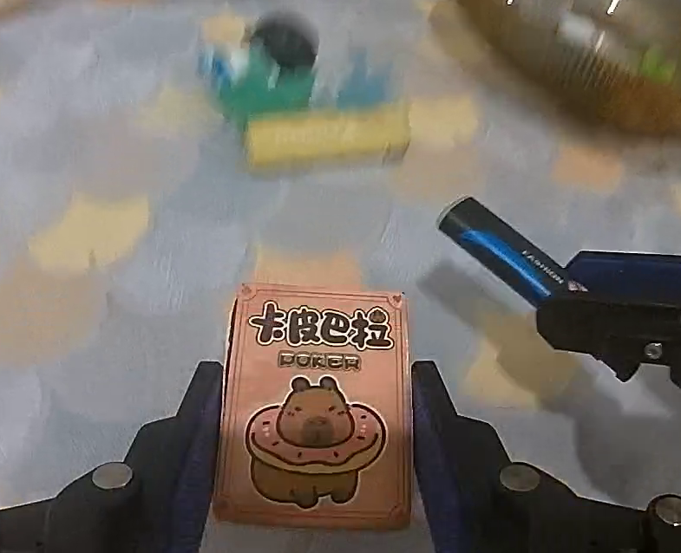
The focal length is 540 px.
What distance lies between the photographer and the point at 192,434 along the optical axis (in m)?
0.091

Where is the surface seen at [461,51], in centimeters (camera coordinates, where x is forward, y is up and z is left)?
(34.3, 15.5, -8.6)

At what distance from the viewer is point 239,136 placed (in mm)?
256

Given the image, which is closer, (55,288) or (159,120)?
(55,288)

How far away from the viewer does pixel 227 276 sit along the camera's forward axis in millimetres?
204

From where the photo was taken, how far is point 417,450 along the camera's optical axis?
0.101m

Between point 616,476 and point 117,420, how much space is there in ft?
0.584

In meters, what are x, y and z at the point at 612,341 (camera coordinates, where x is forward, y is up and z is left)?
(0.133, -0.019, -0.075)

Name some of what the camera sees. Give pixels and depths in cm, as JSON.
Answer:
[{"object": "card box", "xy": [315, 415], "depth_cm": 10.8}]

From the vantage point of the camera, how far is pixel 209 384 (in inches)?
4.19

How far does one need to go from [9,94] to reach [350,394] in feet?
0.893

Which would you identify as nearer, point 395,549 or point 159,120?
point 395,549

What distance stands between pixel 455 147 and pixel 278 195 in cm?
10.1

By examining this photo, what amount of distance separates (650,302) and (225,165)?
18.9cm

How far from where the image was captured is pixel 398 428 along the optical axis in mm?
109

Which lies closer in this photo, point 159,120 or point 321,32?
point 159,120

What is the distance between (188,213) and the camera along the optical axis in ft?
0.726

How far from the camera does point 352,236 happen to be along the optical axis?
0.226 m
